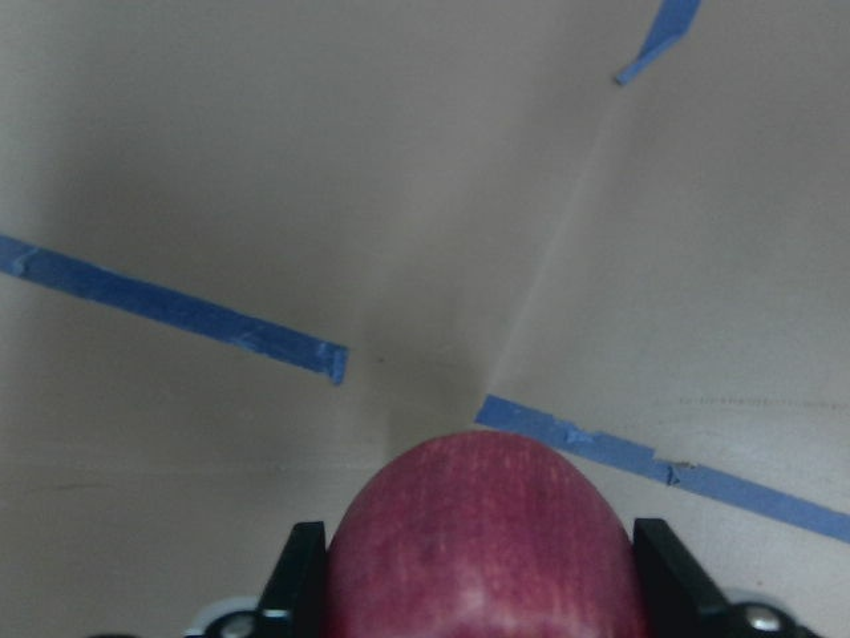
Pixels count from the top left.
range to the apple from gripper tips - 0.04 m
